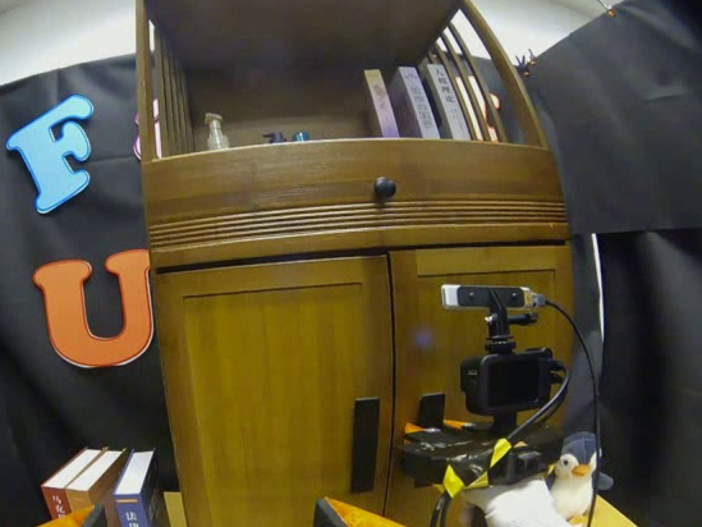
Let me check the distance from pixel (324, 273) to pixel (284, 499).
[A] 8.7 cm
[B] 33.9 cm
[C] 21.5 cm
[D] 13.7 cm
Answer:
B
how far away is the shoe cabinet @ (349, 184) from pixel (397, 69)
[A] 43.4 cm
[B] 9.3 cm
[C] 4.3 cm
[D] 20.1 cm
Answer:
A
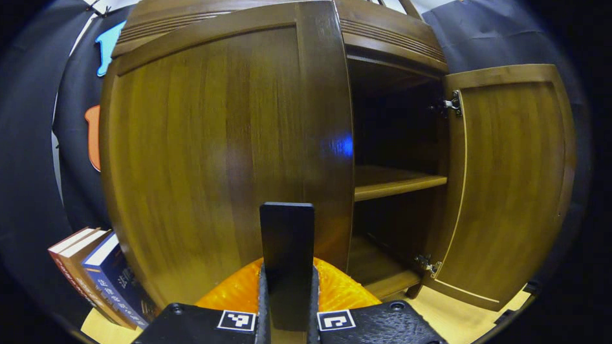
Let me check the distance from the flat black door handle @ (286, 242) to pixel (350, 189).
[A] 6.3 cm
[B] 3.3 cm
Answer:
A
how far away is pixel (405, 28) from pixel (320, 58)
[A] 55.9 cm
[B] 29.7 cm
[C] 105.1 cm
[D] 15.8 cm
Answer:
B
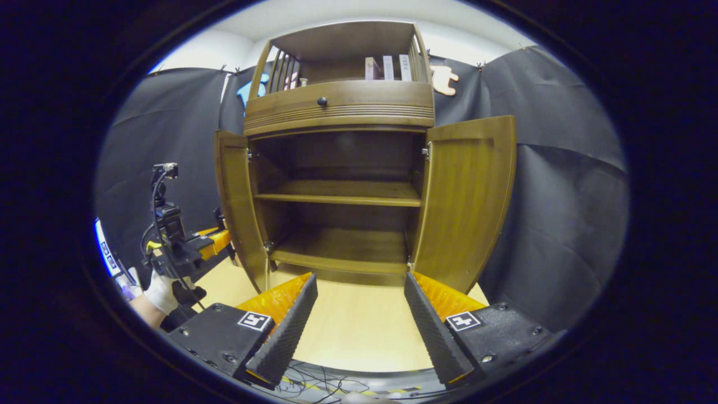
Let me check the distance from pixel (497, 258) to the wooden shoe cabinet @ (341, 109).
[A] 54.6 cm
[B] 116.9 cm
Answer:
B
how far away is pixel (231, 105) from pixel (479, 266)
[A] 428.7 cm
[B] 140.3 cm
[C] 245.2 cm
Answer:
B
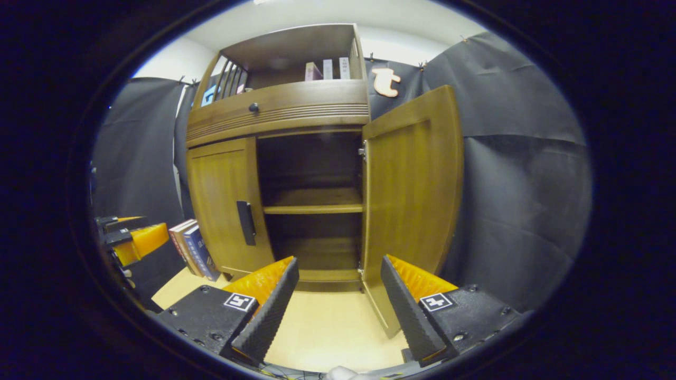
Let me check the distance from the dark vertical handle @ (246, 222) to the inner shelf @ (314, 207).
[A] 32.4 cm
[B] 18.9 cm
Answer:
B
how far away is pixel (216, 228) from pixel (459, 266)
[A] 244.9 cm
[B] 498.2 cm
[C] 120.3 cm
Answer:
C
